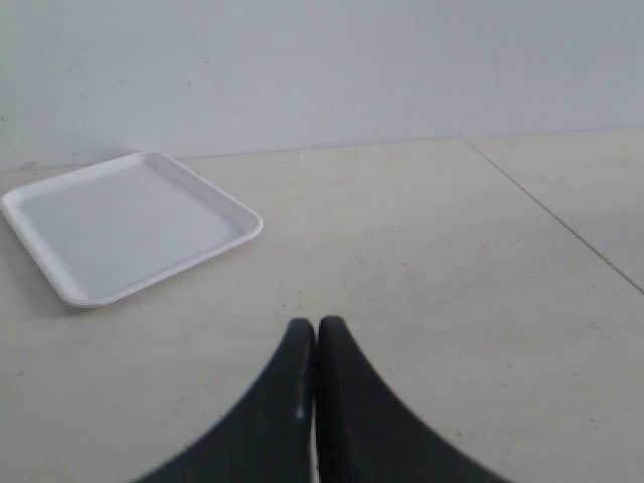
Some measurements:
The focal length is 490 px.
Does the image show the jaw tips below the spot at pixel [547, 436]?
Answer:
No.
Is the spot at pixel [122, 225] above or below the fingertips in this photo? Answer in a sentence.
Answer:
The spot at pixel [122, 225] appears above the fingertips in the photo.
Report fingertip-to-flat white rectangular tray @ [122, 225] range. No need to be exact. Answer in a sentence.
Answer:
I estimate 18 inches.
